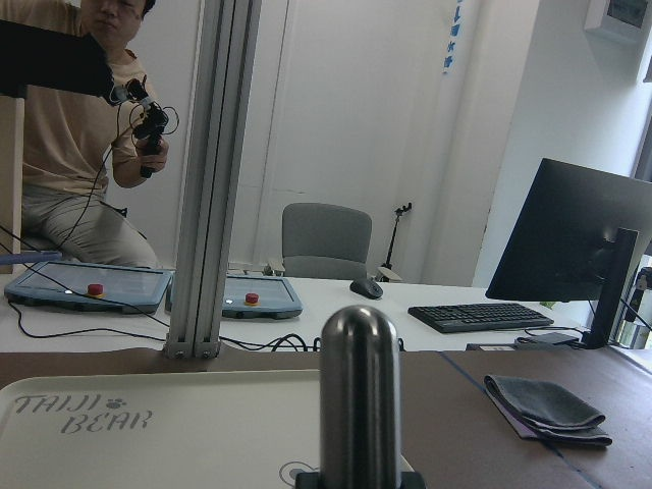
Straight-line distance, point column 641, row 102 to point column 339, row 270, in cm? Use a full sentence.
The vector from point column 641, row 102 to point column 339, row 270 has a length of 187.5 centimetres.
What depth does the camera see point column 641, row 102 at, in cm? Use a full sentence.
Point column 641, row 102 appears at a camera distance of 252.6 centimetres.
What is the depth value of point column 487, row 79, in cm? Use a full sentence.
The estimated depth of point column 487, row 79 from the camera is 236.9 centimetres.
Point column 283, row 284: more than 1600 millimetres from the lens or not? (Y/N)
N
